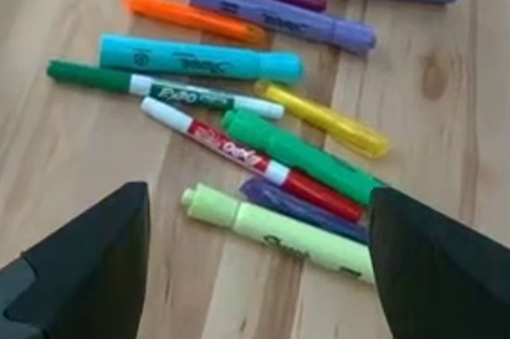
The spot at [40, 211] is 0.0 in above the work surface.
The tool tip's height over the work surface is 7.9 in.
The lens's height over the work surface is 12.0 in.
